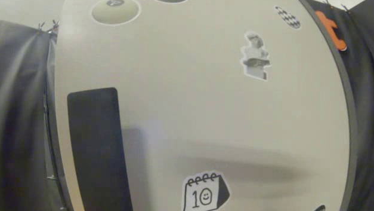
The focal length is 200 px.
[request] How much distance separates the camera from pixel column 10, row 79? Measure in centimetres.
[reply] 57.8 cm.
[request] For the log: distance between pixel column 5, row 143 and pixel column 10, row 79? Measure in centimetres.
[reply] 31.9 cm.
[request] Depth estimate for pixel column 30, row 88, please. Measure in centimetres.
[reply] 67.3 cm.
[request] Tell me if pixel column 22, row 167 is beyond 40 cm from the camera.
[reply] Yes.
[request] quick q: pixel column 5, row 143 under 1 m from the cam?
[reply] Yes.
